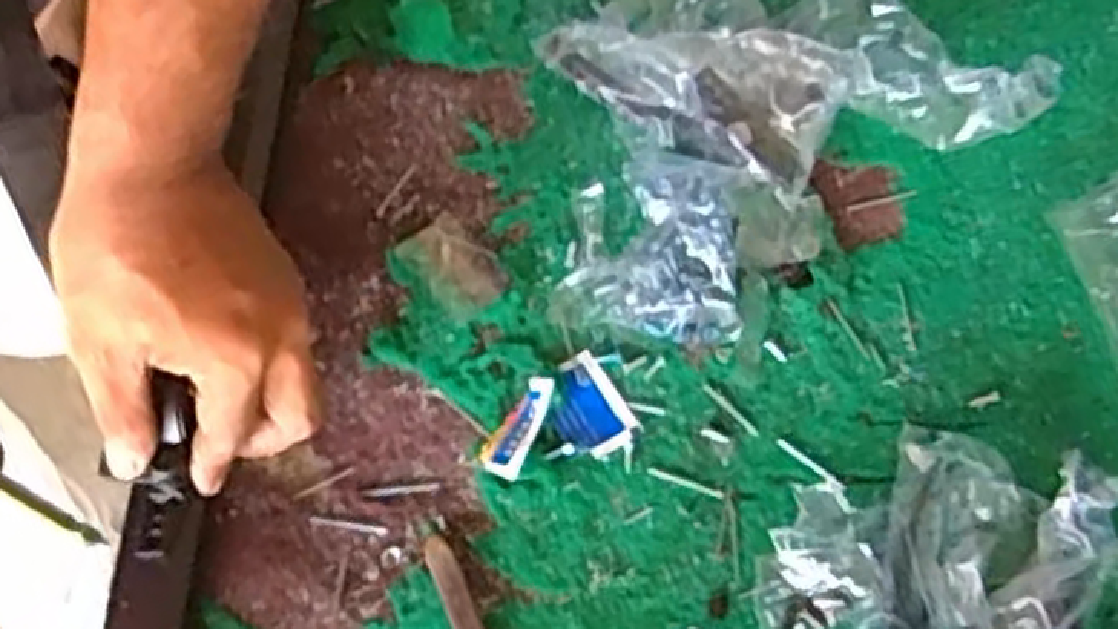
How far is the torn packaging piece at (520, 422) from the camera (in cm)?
54.6
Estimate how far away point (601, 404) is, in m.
0.550
